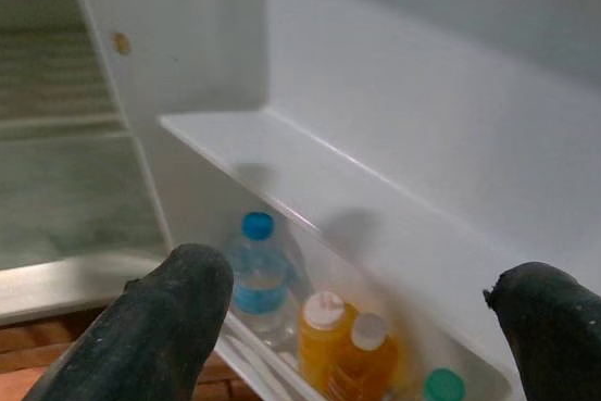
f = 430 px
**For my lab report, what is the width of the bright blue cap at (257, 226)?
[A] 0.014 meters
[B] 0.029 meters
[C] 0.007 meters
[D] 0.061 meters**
[B] 0.029 meters

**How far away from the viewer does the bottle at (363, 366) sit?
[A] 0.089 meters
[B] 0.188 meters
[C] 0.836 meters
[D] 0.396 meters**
[D] 0.396 meters

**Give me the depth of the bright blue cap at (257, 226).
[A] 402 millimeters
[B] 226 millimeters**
[A] 402 millimeters

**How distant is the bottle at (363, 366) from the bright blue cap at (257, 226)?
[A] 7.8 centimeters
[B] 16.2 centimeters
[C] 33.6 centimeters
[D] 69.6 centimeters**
[B] 16.2 centimeters

